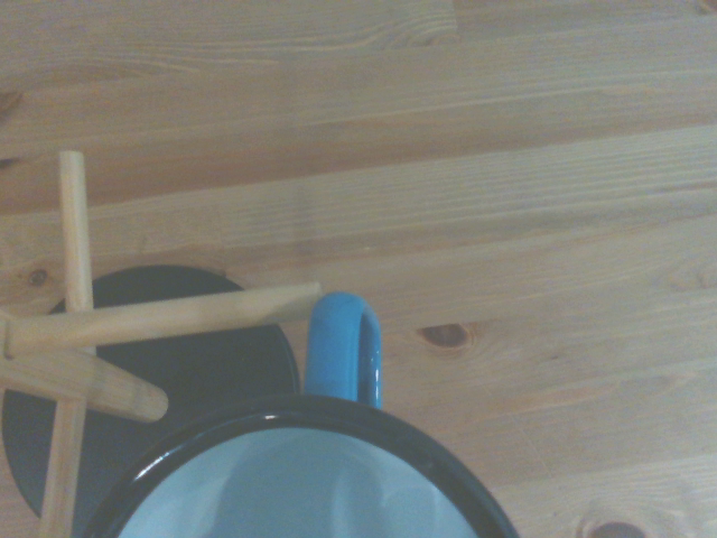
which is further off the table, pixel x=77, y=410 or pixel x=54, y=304 pixel x=77, y=410
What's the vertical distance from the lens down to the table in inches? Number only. 15.1
